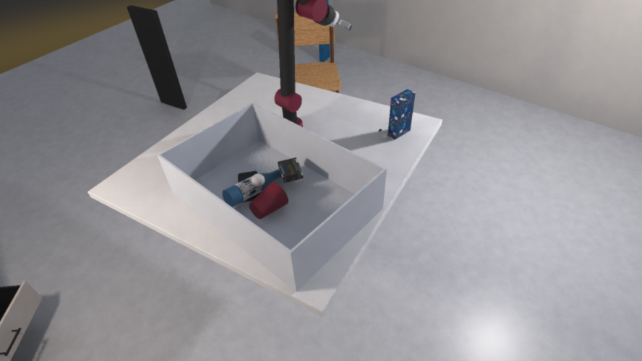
Q: quick q: the box at (290, 170) under 9 ft from the cam? Write 1 for yes and 0 for no.
A: 1
Q: distance the surface at (302, 181) and the ball at (258, 180)
Use feet.
A: roughly 0.6 ft
Q: Tell me if the cup at (268, 201) is farther away than the surface at (380, 149). Write 1 for yes and 0 for no.
A: 0
Q: depth check: the surface at (194, 125) vs the ball at (258, 180), which is farther
A: My answer is the surface at (194, 125).
Q: How far into the scene is the surface at (302, 181), counting from the camera, in feet?
A: It's about 4.5 ft away.
Q: The surface at (349, 188) — depth, in feet?
A: Looks like 4.4 ft.
